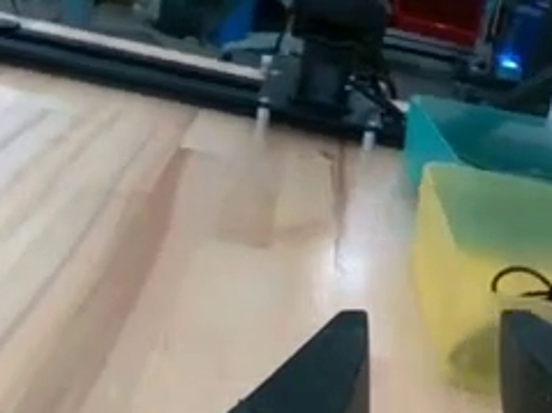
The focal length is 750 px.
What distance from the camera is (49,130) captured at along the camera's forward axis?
63.8 centimetres

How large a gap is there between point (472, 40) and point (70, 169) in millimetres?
3526

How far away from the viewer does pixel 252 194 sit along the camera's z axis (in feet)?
1.95

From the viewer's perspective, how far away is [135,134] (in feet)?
2.17

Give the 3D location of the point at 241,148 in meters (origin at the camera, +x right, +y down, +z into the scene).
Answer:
(-0.028, -0.051, 0.681)

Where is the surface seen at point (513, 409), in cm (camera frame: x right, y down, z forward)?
(3.0, 2.6, 9.1)

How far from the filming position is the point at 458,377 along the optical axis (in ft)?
1.35

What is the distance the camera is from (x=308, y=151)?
2.324 feet

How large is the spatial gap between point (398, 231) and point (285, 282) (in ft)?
0.46

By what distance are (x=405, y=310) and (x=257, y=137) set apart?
0.29m

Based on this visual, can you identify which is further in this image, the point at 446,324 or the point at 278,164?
the point at 278,164

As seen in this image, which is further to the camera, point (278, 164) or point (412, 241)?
point (278, 164)

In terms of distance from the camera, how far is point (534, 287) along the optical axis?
522 mm

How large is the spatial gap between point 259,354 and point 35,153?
0.914 ft

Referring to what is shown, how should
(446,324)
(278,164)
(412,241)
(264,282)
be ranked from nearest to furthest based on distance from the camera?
(446,324), (264,282), (412,241), (278,164)

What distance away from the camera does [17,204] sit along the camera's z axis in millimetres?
513

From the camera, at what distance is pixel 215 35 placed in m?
3.14

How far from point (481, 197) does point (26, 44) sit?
49.5 cm

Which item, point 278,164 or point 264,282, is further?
point 278,164

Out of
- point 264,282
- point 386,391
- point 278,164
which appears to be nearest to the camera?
point 386,391

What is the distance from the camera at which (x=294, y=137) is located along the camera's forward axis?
0.74 metres

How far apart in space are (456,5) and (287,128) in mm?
3288

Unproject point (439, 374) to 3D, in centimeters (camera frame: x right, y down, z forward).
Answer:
(9.4, 9.6, 41.5)
